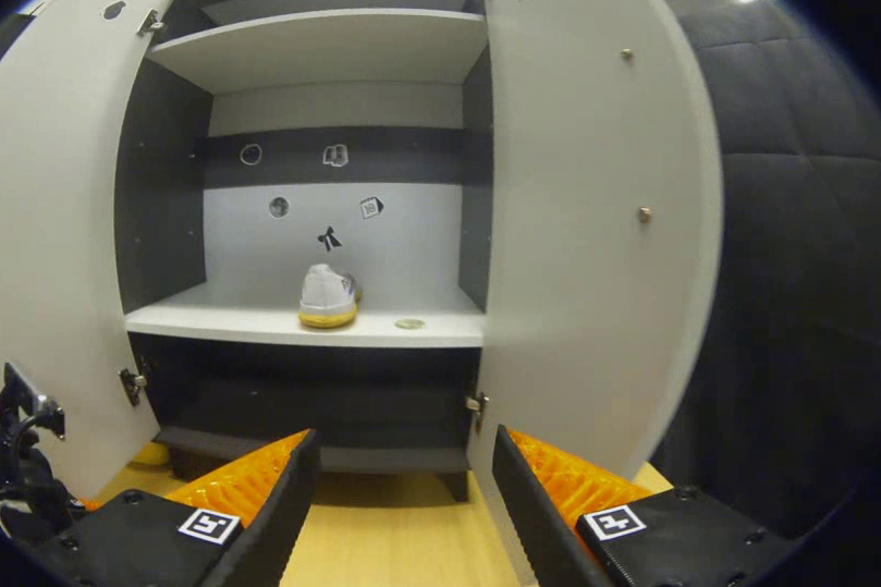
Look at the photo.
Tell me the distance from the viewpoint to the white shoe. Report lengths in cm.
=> 35.4 centimetres
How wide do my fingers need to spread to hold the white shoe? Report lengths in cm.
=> 5.8 centimetres
